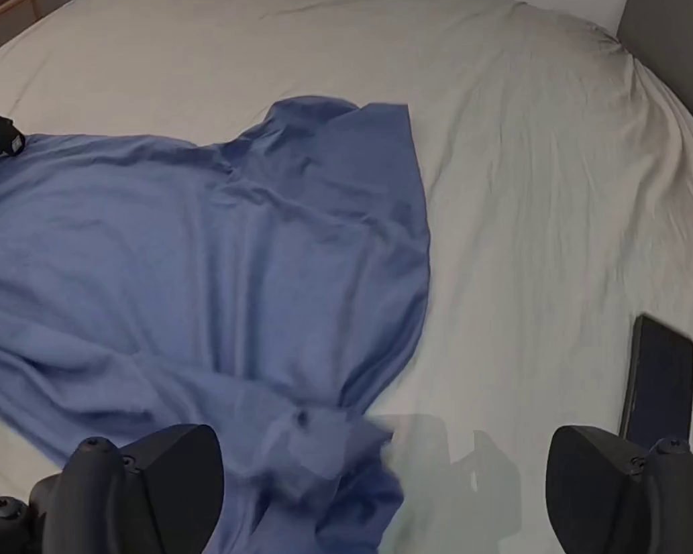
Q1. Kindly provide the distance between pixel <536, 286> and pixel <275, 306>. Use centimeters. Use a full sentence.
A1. The distance of pixel <536, 286> from pixel <275, 306> is about 22.1 cm.

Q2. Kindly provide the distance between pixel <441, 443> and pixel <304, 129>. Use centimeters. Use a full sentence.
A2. The distance of pixel <441, 443> from pixel <304, 129> is about 34.1 cm.

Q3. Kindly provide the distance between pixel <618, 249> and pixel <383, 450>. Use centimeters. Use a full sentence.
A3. The distance of pixel <618, 249> from pixel <383, 450> is about 31.6 cm.

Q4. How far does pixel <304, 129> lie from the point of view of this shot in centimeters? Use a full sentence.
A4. The camera sees pixel <304, 129> at a depth of 40.3 cm.

